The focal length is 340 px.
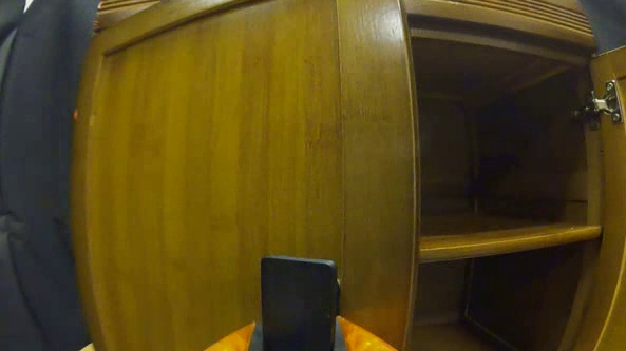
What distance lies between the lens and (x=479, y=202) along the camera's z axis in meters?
0.629

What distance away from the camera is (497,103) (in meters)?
0.544

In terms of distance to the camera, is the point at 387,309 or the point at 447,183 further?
the point at 447,183

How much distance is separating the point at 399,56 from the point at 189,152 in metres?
0.130

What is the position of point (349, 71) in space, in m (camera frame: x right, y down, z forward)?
(0.018, -0.057, 0.155)

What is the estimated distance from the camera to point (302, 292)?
0.126m

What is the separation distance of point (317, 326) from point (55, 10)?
4.192 ft

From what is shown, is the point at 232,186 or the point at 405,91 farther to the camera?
the point at 232,186

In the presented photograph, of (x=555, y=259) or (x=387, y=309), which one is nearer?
(x=387, y=309)

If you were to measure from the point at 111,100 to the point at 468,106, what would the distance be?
0.645 metres

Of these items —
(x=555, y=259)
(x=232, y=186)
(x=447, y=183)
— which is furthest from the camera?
(x=447, y=183)

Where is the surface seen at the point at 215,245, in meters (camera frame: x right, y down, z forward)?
(-0.053, 0.044, 0.178)

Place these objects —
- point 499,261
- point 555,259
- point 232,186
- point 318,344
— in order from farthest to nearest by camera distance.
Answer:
point 499,261
point 555,259
point 232,186
point 318,344

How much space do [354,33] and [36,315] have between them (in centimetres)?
110.3

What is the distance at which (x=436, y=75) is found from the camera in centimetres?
44.8

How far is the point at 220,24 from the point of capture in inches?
7.23

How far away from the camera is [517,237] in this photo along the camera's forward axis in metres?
0.287

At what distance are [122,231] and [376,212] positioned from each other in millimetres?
187

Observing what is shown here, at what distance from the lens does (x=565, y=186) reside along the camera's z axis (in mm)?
362

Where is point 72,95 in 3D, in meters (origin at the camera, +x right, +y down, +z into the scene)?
(-0.688, -0.262, 0.765)

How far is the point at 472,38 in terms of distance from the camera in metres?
0.288

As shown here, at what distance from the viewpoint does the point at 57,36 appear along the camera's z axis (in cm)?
76.2

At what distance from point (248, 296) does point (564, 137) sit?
0.439 m
